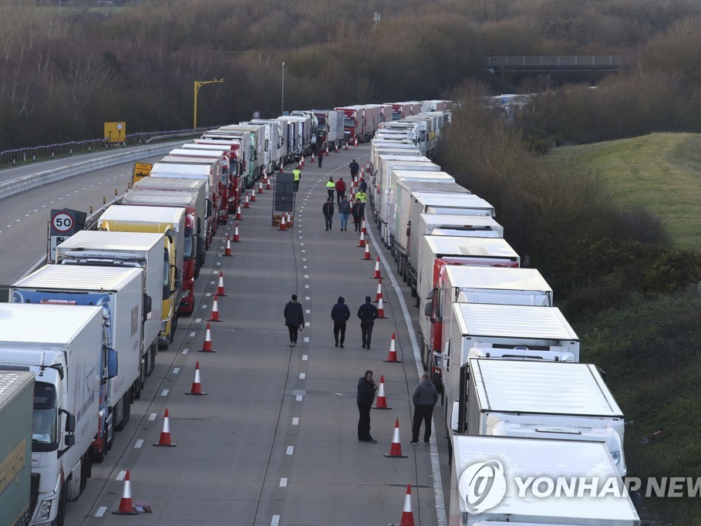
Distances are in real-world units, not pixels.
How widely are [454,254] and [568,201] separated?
14794 mm

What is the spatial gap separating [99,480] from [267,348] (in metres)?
10.1

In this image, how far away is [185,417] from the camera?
20.8 meters

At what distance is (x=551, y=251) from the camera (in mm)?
37660

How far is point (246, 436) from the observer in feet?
64.6

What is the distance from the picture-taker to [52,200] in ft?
175

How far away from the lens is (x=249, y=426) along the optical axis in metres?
20.3

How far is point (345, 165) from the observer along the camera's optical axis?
247 ft

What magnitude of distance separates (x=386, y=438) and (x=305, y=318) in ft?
34.9

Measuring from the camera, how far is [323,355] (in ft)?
86.2

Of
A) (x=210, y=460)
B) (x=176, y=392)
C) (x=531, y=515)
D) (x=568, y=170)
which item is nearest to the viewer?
(x=531, y=515)

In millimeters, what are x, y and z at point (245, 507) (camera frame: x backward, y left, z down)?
(-16071, 1398, 3254)

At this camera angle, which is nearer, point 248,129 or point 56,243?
point 56,243

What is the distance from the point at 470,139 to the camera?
55.9 m

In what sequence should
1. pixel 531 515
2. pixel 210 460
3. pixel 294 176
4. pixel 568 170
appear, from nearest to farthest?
pixel 531 515 → pixel 210 460 → pixel 568 170 → pixel 294 176

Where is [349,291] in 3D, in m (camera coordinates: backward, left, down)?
(-34.09, 0.02, 0.80)

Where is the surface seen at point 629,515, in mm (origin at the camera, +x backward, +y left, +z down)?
(-9309, -2152, 1947)

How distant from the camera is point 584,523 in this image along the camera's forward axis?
9.24 meters

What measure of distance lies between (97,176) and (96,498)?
167 ft

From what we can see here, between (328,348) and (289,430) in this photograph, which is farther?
(328,348)

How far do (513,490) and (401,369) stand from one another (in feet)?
50.4

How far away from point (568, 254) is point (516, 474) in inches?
1062
